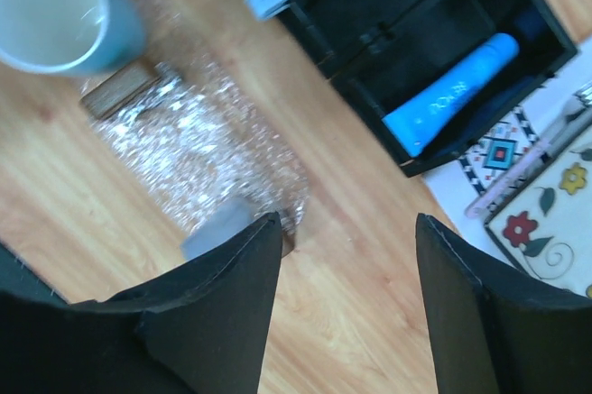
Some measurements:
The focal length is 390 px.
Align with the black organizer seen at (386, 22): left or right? Right
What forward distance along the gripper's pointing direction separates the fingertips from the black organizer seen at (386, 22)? 20.8 cm
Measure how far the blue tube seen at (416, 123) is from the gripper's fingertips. 22.5 cm
